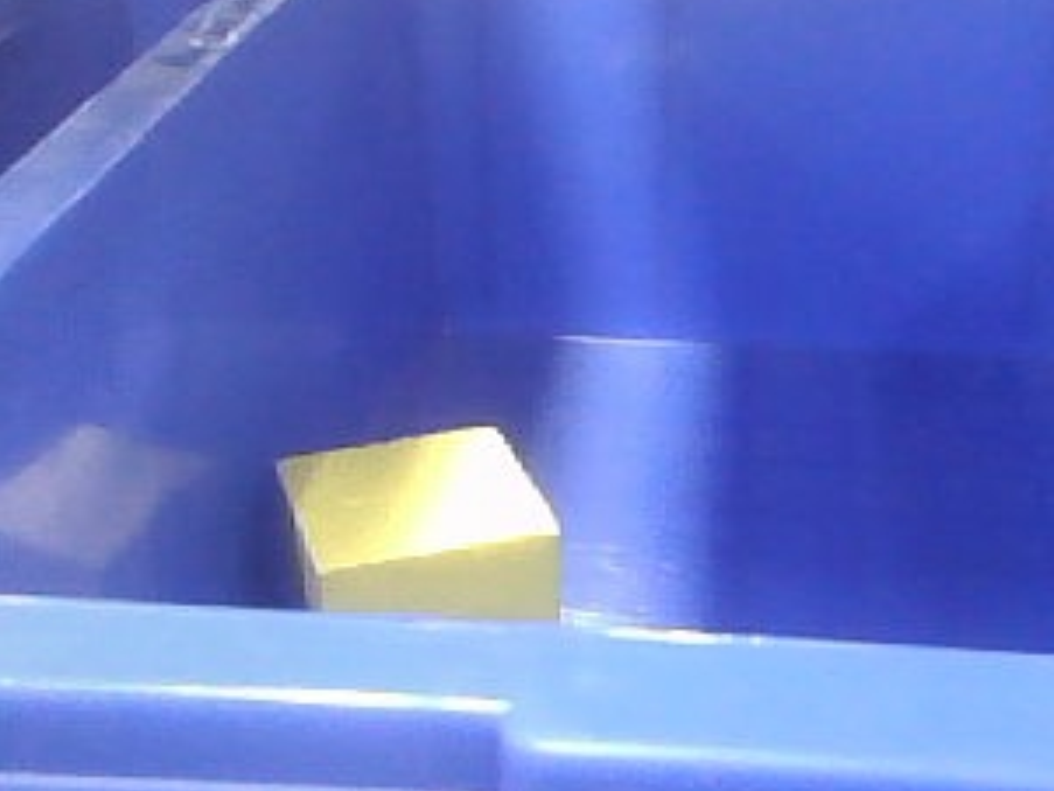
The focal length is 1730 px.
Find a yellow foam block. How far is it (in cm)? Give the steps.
Location: (435, 526)
Edges: (295, 523), (555, 523)
Size in the image = 555 − 295 = 260 px
Real size ≈ 6.3 cm
Depth = focal length × real size ÷ size in the image = 1730 × 6.3 ÷ 260 = 41.9 cm
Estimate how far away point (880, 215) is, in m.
0.633
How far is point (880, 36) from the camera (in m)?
0.605
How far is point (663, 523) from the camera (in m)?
0.544
